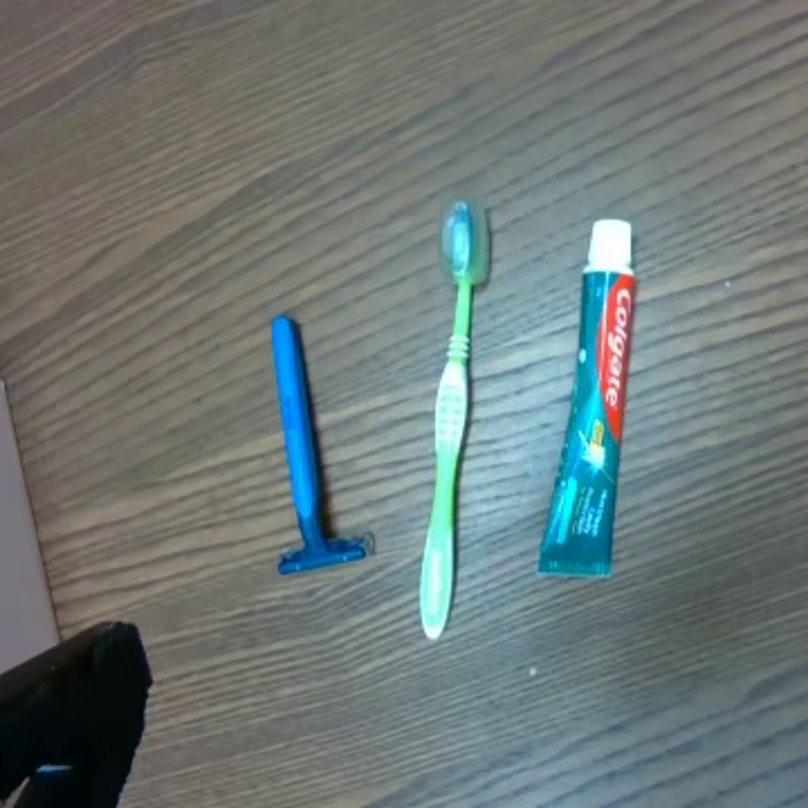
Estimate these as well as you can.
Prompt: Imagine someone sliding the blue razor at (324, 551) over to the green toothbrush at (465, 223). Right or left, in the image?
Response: right

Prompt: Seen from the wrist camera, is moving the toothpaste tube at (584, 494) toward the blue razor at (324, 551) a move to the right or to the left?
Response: left

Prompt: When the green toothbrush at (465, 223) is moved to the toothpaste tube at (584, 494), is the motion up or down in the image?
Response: down

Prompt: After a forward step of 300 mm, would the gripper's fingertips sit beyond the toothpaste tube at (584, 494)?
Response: yep

